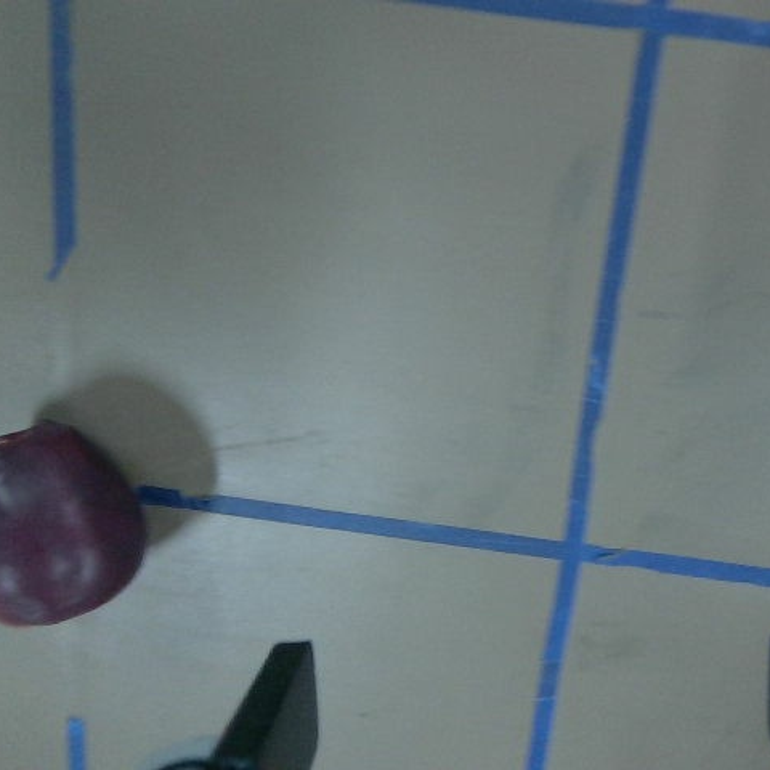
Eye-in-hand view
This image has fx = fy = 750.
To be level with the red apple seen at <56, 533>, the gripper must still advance 14 cm.
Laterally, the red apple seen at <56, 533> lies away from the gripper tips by 18 cm to the left.
